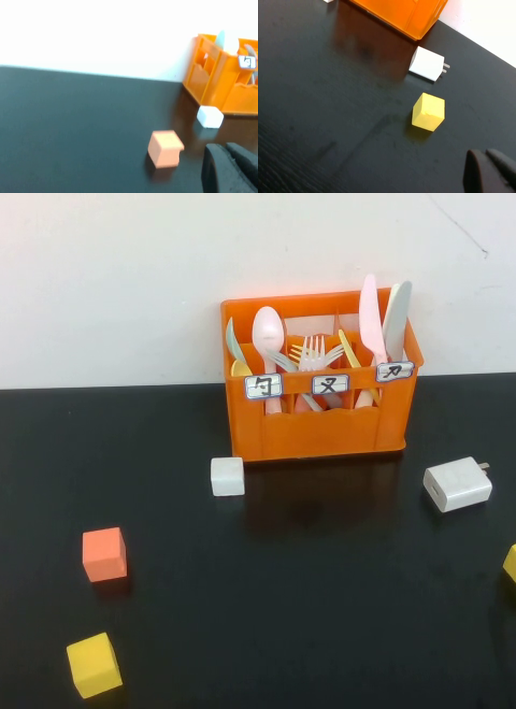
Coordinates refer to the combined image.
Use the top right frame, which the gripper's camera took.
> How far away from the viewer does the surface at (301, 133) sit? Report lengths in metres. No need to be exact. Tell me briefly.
The surface at (301, 133) is at a depth of 0.30 m.
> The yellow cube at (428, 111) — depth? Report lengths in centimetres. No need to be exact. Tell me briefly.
The z-distance from the camera to the yellow cube at (428, 111) is 34 cm.
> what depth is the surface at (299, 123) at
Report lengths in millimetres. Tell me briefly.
The depth of the surface at (299, 123) is 303 mm.
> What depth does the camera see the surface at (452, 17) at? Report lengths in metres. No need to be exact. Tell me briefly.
From the viewpoint of this photo, the surface at (452, 17) is 0.58 m away.
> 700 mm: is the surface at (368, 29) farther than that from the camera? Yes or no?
no
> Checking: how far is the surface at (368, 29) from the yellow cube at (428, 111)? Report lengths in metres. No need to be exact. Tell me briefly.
The distance of the surface at (368, 29) from the yellow cube at (428, 111) is about 0.22 m.
